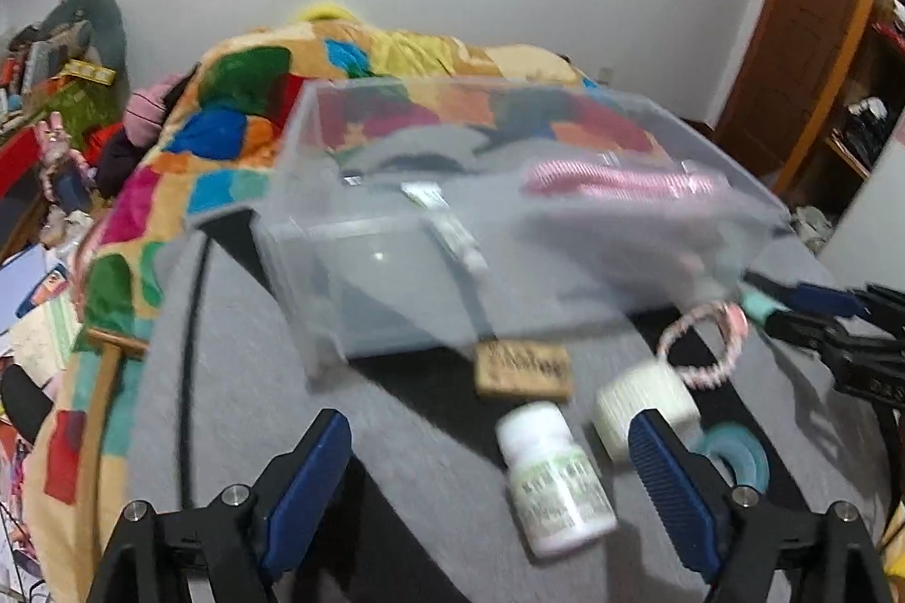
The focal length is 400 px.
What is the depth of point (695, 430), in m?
0.160
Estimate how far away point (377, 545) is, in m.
0.115
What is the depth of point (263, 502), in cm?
6.6
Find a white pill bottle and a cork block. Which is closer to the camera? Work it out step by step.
White pill bottle: pixel (562, 506), depth: about 10.8 cm
Cork block: pixel (509, 367), depth: about 16.1 cm
Depths: 10.8 < 16.1
Answer: white pill bottle
